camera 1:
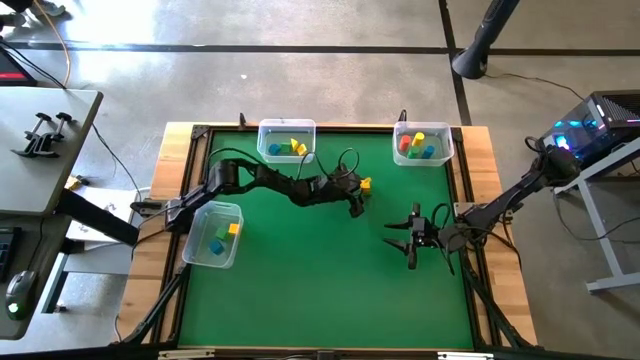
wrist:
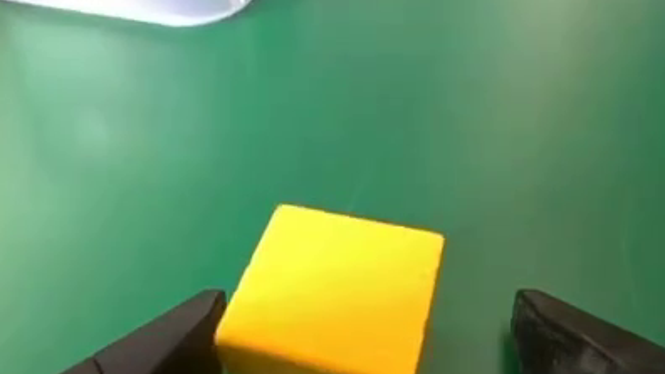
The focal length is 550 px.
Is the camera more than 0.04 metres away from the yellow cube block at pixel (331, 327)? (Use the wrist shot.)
Yes
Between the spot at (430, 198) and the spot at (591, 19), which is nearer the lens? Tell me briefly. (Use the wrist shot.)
Closer: the spot at (430, 198)
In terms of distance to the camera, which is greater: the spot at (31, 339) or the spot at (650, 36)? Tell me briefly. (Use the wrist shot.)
It would be the spot at (650, 36).
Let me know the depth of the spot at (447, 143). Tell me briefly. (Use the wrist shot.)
0.142 metres or so.
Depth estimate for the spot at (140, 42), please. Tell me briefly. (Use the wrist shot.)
It's 0.187 metres away.
